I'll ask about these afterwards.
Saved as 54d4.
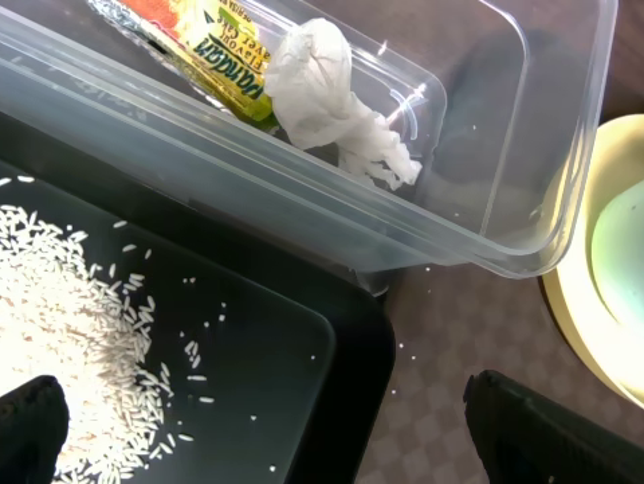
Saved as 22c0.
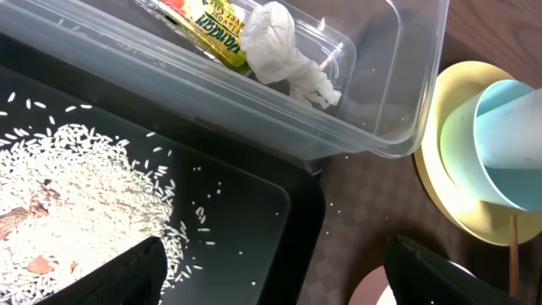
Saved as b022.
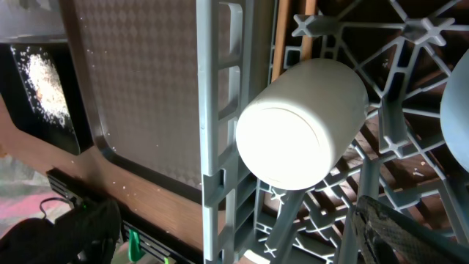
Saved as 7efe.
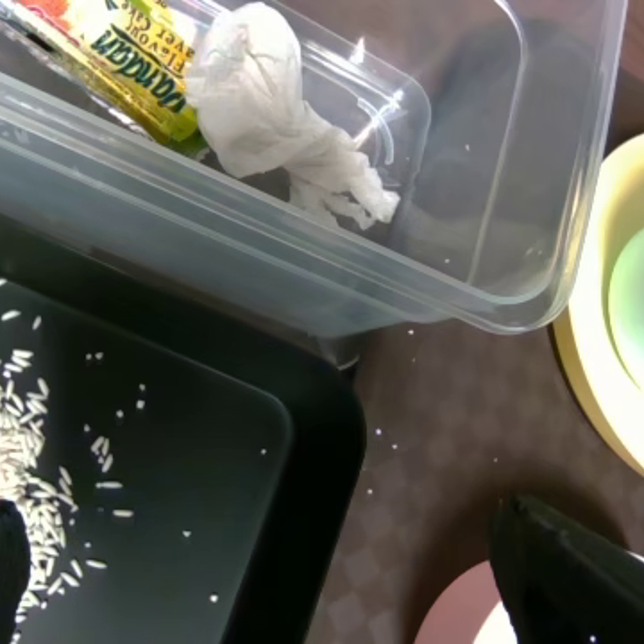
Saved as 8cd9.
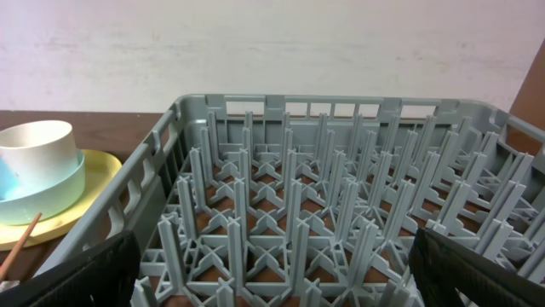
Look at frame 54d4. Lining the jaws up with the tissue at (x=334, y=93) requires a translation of 3.1 cm to the right and 4.8 cm up.
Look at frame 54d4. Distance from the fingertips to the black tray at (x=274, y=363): 11.6 cm.
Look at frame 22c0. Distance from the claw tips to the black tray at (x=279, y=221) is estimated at 11.9 cm.
